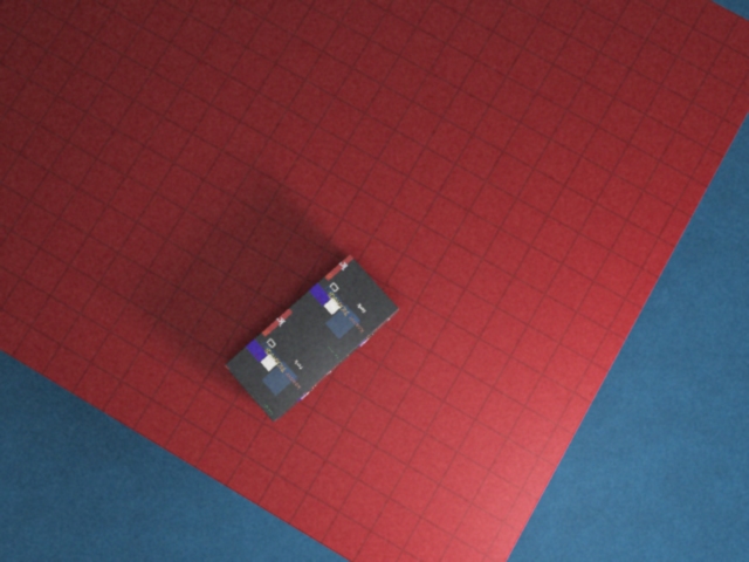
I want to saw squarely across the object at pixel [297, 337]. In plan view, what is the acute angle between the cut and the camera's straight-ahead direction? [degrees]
42 deg
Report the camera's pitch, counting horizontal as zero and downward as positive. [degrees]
83 deg
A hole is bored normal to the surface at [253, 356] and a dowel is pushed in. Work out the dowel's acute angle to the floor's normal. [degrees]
0 deg
